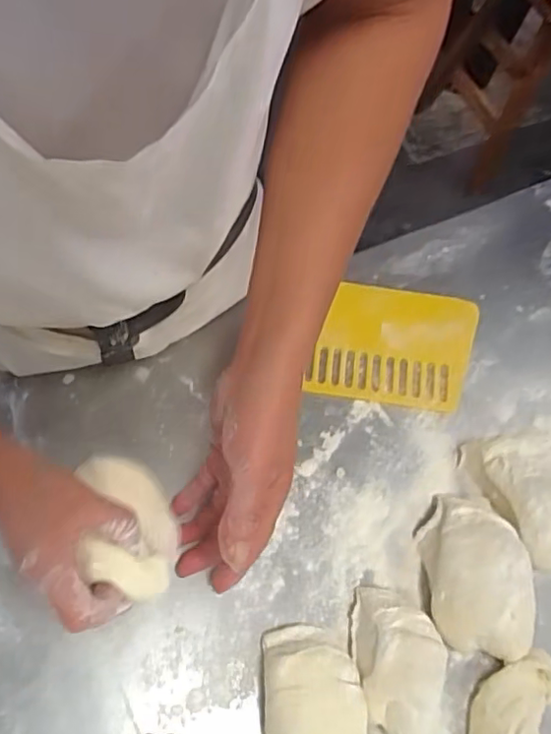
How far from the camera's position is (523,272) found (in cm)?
63.2

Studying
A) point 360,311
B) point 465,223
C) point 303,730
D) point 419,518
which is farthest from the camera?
point 465,223

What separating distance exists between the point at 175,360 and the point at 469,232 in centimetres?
30.7

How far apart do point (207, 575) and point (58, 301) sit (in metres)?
0.238

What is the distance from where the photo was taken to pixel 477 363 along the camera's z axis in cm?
57.1

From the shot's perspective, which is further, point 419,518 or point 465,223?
point 465,223

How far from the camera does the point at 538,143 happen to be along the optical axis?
202.4cm

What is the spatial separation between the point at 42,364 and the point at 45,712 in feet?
0.912

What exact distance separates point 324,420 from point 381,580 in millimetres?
142

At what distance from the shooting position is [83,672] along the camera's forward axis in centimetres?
37.9

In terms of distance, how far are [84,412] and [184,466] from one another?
0.101 metres

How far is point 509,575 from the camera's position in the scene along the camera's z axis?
1.427 ft

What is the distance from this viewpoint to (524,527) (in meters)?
0.470

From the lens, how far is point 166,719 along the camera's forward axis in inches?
14.68

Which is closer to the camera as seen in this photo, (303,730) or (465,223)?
(303,730)

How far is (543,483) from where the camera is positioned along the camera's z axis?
1.582 ft

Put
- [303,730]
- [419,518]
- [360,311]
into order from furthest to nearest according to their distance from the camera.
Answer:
[360,311], [419,518], [303,730]

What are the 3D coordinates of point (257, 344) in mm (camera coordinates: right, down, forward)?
(-16, -9, 396)

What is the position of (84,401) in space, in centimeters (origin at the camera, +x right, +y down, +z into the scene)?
(-17.1, 3.2, 49.2)

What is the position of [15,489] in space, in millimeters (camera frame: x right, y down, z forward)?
(-170, 79, 343)

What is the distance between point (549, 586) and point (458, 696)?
0.117m

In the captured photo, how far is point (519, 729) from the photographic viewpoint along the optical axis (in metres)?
0.399
